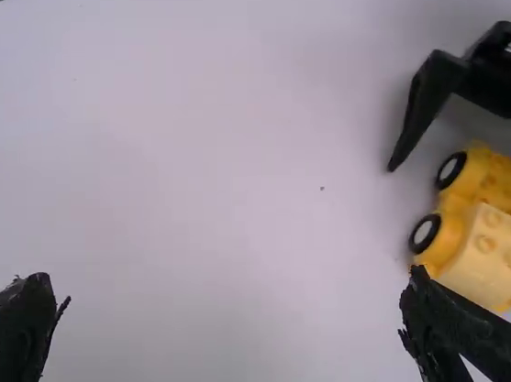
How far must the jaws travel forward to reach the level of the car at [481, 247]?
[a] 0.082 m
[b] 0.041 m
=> [a]
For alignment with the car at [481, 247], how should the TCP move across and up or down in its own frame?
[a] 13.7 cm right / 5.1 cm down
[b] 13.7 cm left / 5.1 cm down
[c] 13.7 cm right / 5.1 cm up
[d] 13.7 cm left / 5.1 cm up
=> [a]
